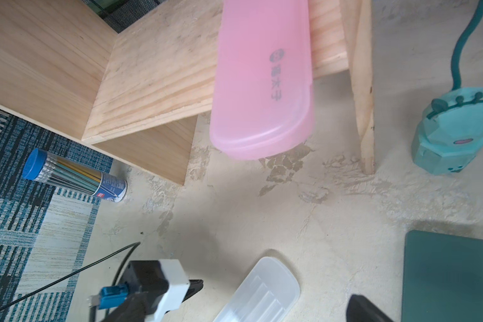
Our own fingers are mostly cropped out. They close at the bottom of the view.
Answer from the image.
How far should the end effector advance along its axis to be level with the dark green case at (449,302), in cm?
Depth-wise, along the approach, the dark green case at (449,302) lies in front of the fingers by 8.7 cm.
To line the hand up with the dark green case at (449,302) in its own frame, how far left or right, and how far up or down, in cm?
To center the dark green case at (449,302) on the tool axis, the gripper moves 20.9 cm to the right and 10.9 cm down.
